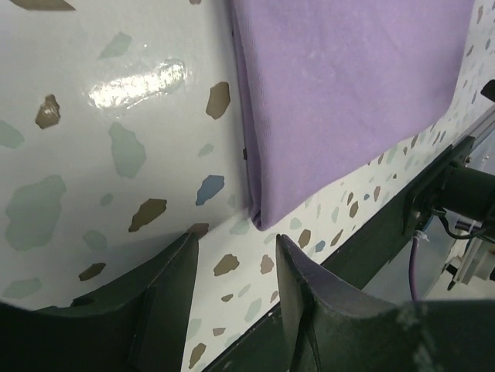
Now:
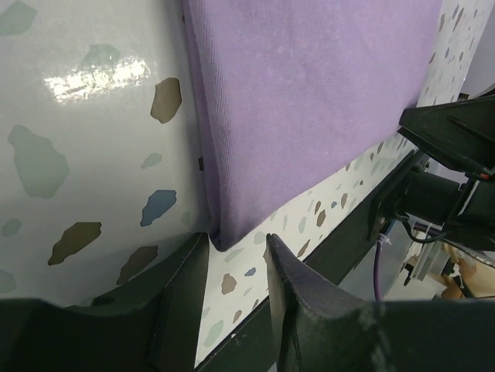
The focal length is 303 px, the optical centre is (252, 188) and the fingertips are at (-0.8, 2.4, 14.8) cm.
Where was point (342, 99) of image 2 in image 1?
[370, 95]
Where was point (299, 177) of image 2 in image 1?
[331, 166]
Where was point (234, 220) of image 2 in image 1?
[273, 203]
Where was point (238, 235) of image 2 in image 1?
[276, 218]
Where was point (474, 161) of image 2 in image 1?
out of view
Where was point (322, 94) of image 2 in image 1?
[352, 91]
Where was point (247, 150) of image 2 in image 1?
[284, 141]
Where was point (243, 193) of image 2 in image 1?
[280, 179]
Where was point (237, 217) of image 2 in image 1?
[275, 200]
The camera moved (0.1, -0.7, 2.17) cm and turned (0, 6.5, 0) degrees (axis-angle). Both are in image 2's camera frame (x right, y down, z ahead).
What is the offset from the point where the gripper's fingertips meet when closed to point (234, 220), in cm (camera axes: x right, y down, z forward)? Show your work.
Match in image 1: (273, 203)
Lens distortion: small
Corrected for the turn = (273, 203) rotated by (0, -6.5, 0) degrees = (239, 203)
Shift in y = 203 - 220 = -17 px
Pixels from centre = 203 - 188 = 15 px
Depth = (focal length * move down - pixels from centre * move ahead) / shift = (303 * (-0.7) - 15 * 2.17) / (-17) = (-212.1 - 32.55) / (-17) = -244.65 / (-17) = 14.4 cm
Right of the camera = (x - centre x) * depth / focal length = (234 - 252) * 14.4 / 303 = -0.9 cm
Down from the camera = (y - centre y) * depth / focal length = (220 - 188) * 14.4 / 303 = 1.5 cm
From the fingertips = (right, down, depth) - fingertips = (-0.9, 1.5, 14.4) - (-0.8, 2.4, 14.8) = (-0.1, -0.9, -0.4) cm
Between the fingers? yes
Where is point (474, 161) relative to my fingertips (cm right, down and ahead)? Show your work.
Match in image 1: out of view, so can't triangulate
Depth ~ 24.1 cm
Right of the camera ~ 18.0 cm
Down from the camera ~ -2.2 cm
From the fingertips = (right, down, depth) - fingertips = (18.0, -2.2, 24.1) - (-0.8, 2.4, 14.8) = (18.8, -4.6, 9.3) cm
Between the fingers? no
